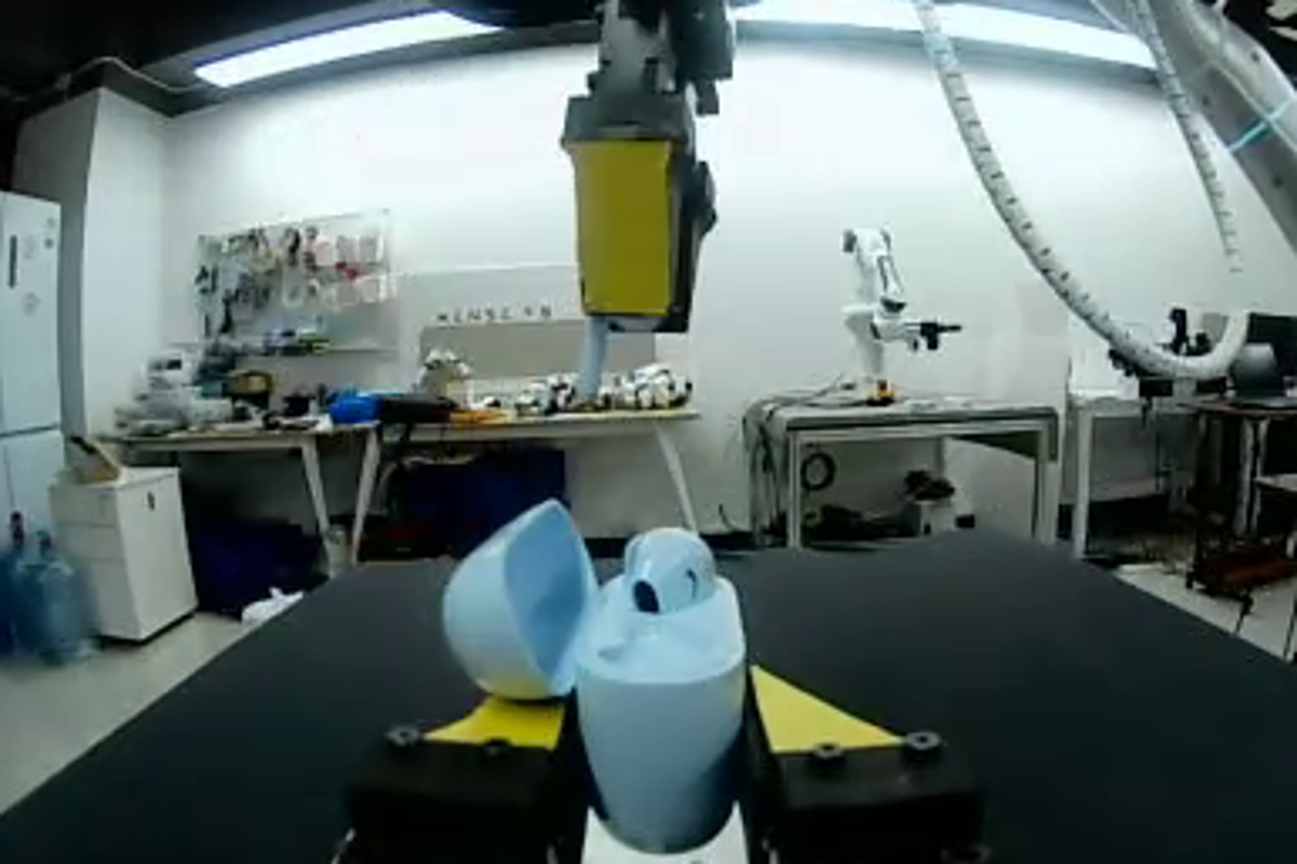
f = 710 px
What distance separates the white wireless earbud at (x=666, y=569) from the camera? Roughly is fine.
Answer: The white wireless earbud at (x=666, y=569) is at a depth of 108 mm.
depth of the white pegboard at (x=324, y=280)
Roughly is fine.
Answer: The white pegboard at (x=324, y=280) sits 3009 mm from the camera.
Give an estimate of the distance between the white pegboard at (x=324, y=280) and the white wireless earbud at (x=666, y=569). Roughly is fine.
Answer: The Euclidean distance from the white pegboard at (x=324, y=280) to the white wireless earbud at (x=666, y=569) measures 3395 mm.
